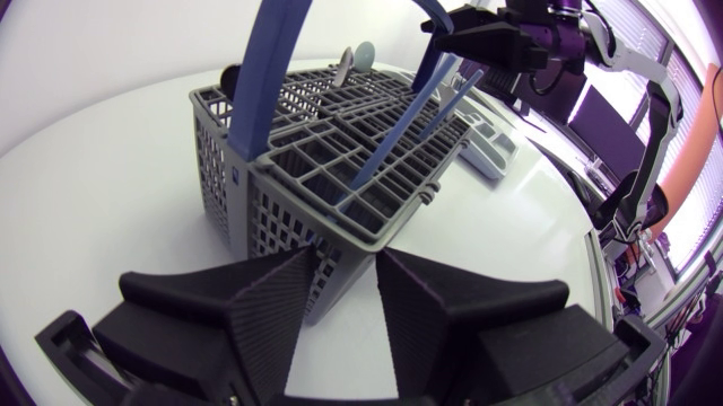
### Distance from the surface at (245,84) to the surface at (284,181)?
0.044 meters

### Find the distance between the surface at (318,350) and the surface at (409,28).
1.176 meters

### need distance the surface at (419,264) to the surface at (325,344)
0.135 meters

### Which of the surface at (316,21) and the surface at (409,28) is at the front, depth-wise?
the surface at (316,21)

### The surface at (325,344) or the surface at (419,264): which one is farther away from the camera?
the surface at (325,344)

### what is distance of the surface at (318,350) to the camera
0.158 meters

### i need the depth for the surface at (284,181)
0.108 meters

